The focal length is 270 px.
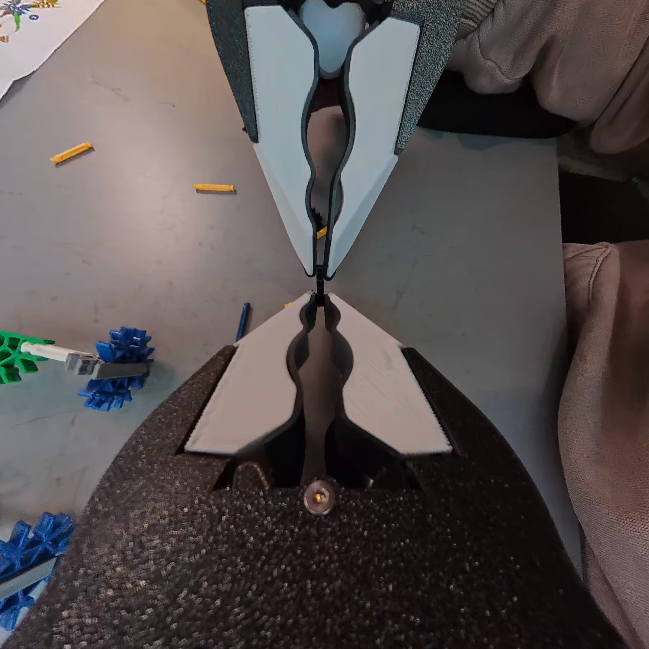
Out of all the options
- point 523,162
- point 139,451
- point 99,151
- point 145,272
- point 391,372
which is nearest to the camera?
point 139,451

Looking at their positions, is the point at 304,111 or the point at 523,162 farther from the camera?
the point at 523,162

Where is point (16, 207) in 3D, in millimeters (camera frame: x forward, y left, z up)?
(164, 186, 71)

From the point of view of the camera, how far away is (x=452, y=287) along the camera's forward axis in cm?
18.2

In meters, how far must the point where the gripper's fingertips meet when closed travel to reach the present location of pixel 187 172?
0.135

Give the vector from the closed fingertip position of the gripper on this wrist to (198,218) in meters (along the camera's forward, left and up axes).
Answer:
(0.024, 0.082, 0.055)

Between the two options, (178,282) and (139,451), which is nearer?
(139,451)

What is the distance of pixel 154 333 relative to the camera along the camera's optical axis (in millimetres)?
151

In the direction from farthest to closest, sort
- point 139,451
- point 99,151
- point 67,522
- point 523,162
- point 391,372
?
point 523,162 > point 99,151 > point 67,522 > point 391,372 > point 139,451

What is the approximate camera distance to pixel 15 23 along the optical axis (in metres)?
0.211

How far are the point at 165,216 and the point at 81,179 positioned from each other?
0.195 feet

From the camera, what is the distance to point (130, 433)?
13.4cm

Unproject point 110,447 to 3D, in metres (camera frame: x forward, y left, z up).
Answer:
(0.131, 0.103, -0.059)

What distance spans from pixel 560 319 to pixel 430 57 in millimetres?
174

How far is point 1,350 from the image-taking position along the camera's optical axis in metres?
0.120

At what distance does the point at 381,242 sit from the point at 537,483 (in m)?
0.167

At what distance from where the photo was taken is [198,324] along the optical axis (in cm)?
15.5

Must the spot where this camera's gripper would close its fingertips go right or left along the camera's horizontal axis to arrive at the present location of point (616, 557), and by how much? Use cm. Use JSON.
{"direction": "right", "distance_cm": 12.7}

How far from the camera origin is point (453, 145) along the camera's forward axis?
0.742 ft

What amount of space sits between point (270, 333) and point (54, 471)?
0.124 m

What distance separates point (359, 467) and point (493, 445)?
0.034 m

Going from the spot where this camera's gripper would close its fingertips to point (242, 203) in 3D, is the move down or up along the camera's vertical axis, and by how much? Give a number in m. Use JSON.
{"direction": "up", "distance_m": 0.068}

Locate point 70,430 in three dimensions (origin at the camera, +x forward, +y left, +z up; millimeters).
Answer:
(131, 123, -51)

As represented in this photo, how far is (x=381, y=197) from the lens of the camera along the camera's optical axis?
20.0cm

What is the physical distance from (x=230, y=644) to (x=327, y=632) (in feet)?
0.043

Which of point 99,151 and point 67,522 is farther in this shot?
point 99,151

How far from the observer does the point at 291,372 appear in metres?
0.087
